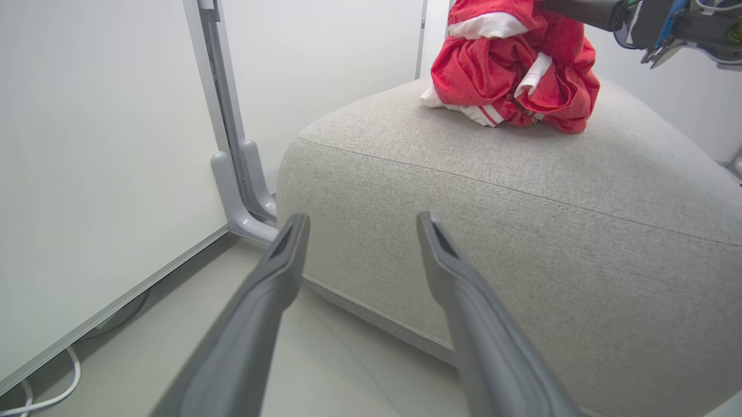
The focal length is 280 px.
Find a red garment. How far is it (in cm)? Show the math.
Location: (480, 65)
Endpoints: (447, 39), (599, 85)
Apparent span = √((599 − 447)² + (85 − 39)²) = 159 px
Real span ≈ 17.0 cm
Depth = focal length × real span ÷ apparent span = 280 × 17.0 ÷ 159 = 29.9 cm
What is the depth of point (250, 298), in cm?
7.1
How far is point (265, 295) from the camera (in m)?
0.074
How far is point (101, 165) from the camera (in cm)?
39.3
